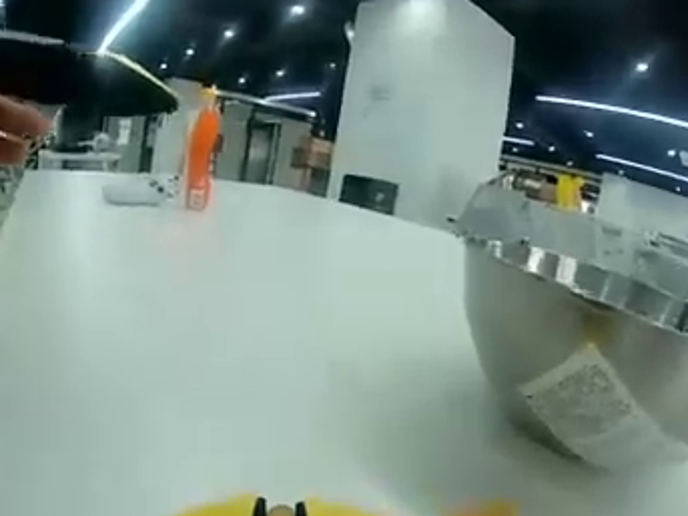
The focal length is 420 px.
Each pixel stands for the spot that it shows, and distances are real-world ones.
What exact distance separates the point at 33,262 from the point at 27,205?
38.3 centimetres

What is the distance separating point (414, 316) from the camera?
0.403 meters

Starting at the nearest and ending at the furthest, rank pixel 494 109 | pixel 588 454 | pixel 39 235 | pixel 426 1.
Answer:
pixel 588 454
pixel 39 235
pixel 426 1
pixel 494 109

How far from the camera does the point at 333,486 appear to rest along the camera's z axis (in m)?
0.152

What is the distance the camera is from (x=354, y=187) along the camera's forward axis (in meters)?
3.171

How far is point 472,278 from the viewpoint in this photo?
204mm

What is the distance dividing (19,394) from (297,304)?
245 millimetres

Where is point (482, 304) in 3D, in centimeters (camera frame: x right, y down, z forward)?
(6.6, 2.1, 19.4)

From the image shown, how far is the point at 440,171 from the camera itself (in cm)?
314.5

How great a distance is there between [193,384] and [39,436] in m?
0.088

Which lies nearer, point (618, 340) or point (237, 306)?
point (618, 340)

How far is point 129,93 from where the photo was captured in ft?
0.551

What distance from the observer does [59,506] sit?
0.099 metres

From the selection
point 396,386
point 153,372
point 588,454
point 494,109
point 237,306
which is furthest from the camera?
point 494,109

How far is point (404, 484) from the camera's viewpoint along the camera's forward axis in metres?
0.162

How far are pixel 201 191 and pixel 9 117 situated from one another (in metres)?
0.587

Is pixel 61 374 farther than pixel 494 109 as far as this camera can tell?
No

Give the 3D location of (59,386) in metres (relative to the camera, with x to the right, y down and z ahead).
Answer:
(-0.136, 0.061, 0.163)

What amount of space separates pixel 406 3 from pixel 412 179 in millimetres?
1590

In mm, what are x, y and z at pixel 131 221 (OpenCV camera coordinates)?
(-314, -59, 573)

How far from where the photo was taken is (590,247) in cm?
206.2

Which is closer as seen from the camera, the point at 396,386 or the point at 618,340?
the point at 618,340
